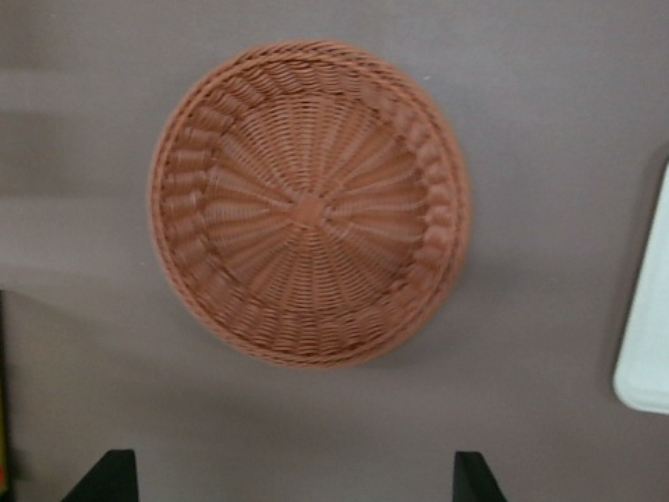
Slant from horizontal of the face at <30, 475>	0°
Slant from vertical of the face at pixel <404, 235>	86°
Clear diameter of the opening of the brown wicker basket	27 cm
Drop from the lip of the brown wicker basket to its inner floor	5 cm
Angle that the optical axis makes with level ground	76°
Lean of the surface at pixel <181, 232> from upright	33°
